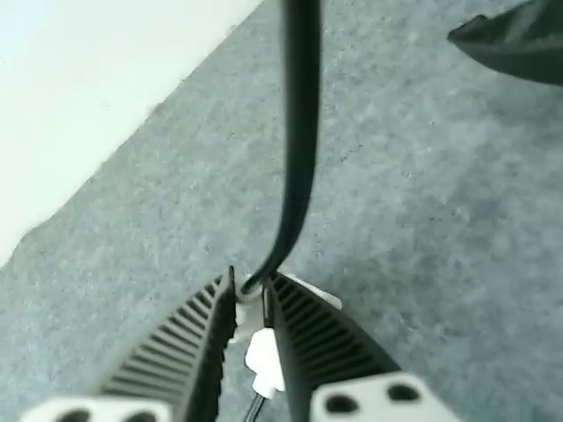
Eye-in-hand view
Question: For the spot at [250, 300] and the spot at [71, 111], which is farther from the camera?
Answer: spot at [71, 111]

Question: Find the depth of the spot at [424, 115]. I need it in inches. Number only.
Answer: 9.3

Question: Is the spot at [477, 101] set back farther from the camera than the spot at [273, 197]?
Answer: No.

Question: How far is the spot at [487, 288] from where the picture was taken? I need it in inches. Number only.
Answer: 6.9

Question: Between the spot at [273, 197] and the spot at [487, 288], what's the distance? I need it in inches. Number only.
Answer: 5.7

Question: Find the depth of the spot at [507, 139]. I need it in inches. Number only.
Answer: 8.0

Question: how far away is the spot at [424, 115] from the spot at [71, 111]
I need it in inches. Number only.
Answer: 14.6

